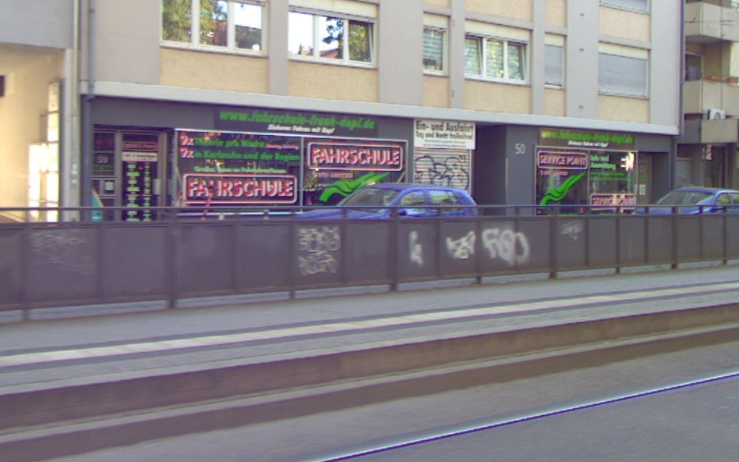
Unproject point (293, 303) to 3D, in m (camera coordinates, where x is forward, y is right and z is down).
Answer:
(7.54, -0.75, 0.68)

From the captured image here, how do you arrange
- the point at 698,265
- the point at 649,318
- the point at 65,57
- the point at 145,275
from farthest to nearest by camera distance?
the point at 65,57, the point at 698,265, the point at 649,318, the point at 145,275

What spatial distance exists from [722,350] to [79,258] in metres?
5.88

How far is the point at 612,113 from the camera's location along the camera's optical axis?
27513 millimetres

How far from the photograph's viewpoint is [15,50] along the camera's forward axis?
15735mm

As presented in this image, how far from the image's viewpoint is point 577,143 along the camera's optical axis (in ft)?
88.8

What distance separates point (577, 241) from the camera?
1143 cm

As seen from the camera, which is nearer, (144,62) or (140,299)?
(140,299)

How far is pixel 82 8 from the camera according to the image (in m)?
15.0

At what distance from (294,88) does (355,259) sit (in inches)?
427

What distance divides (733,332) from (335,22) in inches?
674

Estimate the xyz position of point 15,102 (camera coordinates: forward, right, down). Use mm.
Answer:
(17762, -8770, -3024)

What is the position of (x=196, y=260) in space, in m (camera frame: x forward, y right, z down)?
(7.41, -1.71, 0.28)

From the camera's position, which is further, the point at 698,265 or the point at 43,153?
the point at 43,153

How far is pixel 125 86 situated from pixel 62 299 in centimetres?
1017

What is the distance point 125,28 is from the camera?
51.7 feet

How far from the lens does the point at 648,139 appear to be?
29.1 m

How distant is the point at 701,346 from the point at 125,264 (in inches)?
209

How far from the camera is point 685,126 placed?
3010cm

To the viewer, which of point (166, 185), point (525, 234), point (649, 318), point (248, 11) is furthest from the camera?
point (248, 11)

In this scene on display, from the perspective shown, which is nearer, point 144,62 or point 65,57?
point 65,57

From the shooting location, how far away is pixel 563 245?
11.3 m

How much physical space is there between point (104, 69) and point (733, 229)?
39.6 ft
